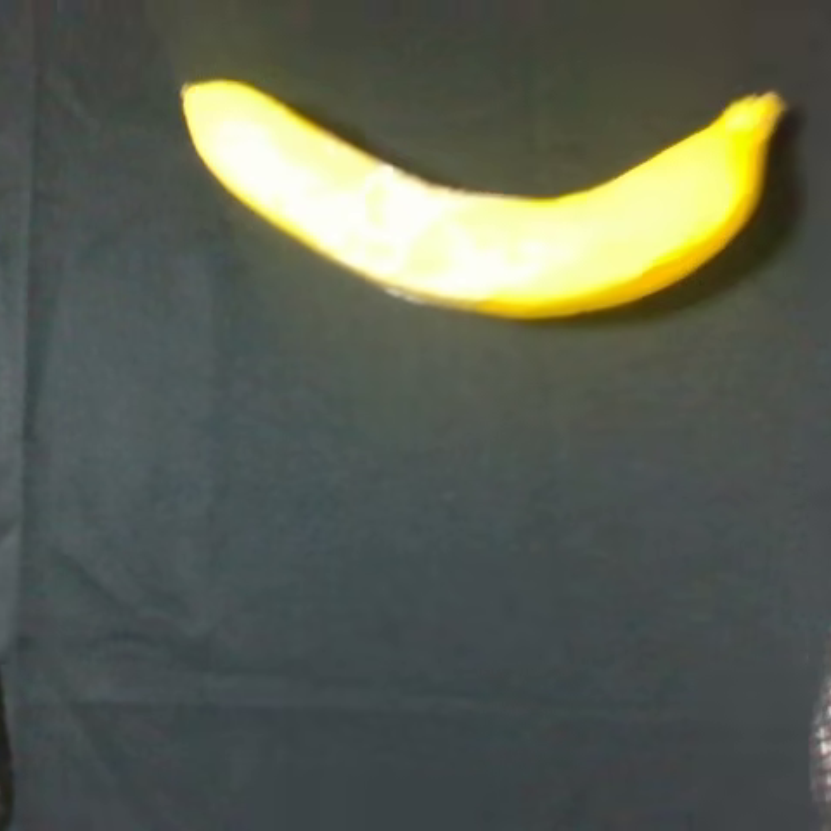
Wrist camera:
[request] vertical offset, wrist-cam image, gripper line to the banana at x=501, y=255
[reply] The gripper-frame vertical offset from the gripper line to the banana at x=501, y=255 comes out to 0.3 cm up.
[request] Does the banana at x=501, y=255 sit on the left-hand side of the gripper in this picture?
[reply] no
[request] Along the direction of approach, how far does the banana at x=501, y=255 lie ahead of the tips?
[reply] Measured along the approach axis, the fingertips are short of the banana at x=501, y=255 by 20.1 cm.
